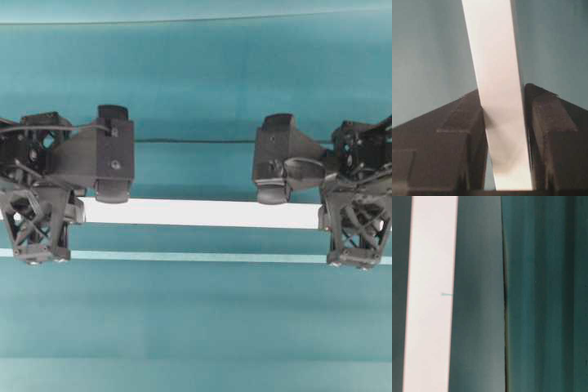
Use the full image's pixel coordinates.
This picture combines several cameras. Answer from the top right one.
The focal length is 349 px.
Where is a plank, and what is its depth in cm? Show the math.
Pixel: (494, 62)
Endpoints: (474, 66), (517, 60)
Size in the image = sqrt((517 - 474)**2 + (66 - 60)**2) = 43 px
Real size ~ 1.5 cm
Distance = focal length * real size / size in the image = 349 * 1.5 / 43 = 12.2 cm
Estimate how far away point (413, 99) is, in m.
0.38
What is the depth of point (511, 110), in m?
0.12
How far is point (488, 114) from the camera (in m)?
0.12
